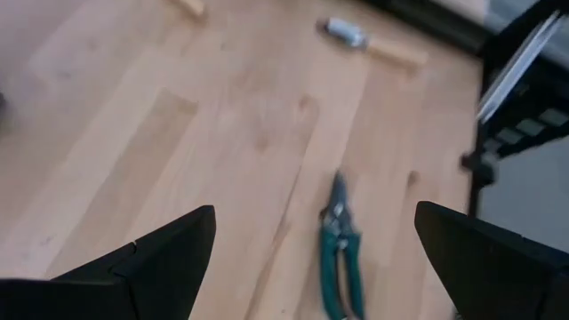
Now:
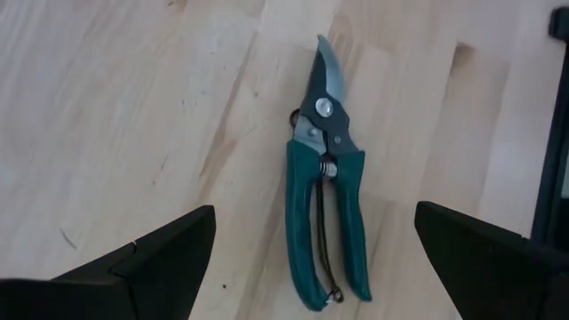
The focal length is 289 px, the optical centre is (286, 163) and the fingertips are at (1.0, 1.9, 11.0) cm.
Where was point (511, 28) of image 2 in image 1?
[439, 163]
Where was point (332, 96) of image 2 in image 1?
[343, 203]
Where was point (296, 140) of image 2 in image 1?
[324, 226]
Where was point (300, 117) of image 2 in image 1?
[327, 213]
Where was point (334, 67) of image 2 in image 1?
[344, 186]
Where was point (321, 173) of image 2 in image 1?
[338, 247]
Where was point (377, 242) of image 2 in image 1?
[370, 288]
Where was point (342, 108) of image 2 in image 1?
[348, 210]
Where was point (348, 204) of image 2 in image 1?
[353, 264]
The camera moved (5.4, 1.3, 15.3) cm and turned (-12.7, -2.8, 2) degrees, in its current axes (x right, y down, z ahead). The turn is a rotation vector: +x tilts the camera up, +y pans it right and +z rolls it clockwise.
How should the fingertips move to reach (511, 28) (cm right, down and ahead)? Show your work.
In image 1: (439, 163)
Lens distortion: small
Corrected for the turn = (439, 163) rotated by (12.7, 2.8, -2) degrees = (461, 91)
Shift in y = 91 − 28 = 63 px
Pixels from centre = 91 − 163 = -72 px
Depth = (focal length × move down − pixels from centre × move ahead) ÷ shift = (289 × 1.3 − (-72) × 15.3) ÷ 63 = (375.7 − (-1101.6)) ÷ 63 = 1477.3 ÷ 63 = 23.4 cm
Right of the camera ≈ 18.4 cm
Down from the camera ≈ -11.1 cm
Offset = (right, down, depth) − fingertips = (18.4, -11.1, 23.4) − (1.0, 1.9, 11.0) = (17.4, -13.0, 12.4) cm
Between the fingers? no
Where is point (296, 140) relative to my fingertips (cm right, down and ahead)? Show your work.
In image 1: (324, 226)
Lens distortion: small
Corrected for the turn = (324, 226) rotated by (12.7, 2.8, -2) degrees = (339, 160)
Shift in x = 339 − 296 = 43 px
Pixels from centre = 339 − 286 = 53 px
Depth = (focal length × move right − pixels from centre × move ahead) ÷ shift = (289 × 5.4 − 53 × 15.3) ÷ 43 = (1560.6 − 810.9) ÷ 43 = 749.7 ÷ 43 = 17.4 cm
Right of the camera = (x − centre x) × depth ÷ focal length = (296 − 286) × 17.4 ÷ 289 = 0.6 cm
Down from the camera = (y − centre y) × depth ÷ focal length = (140 − 163) × 17.4 ÷ 289 = -1.4 cm
Offset = (right, down, depth) − fingertips = (0.6, -1.4, 17.4) − (1.0, 1.9, 11.0) = (-0.4, -3.3, 6.4) cm
Between the fingers? no
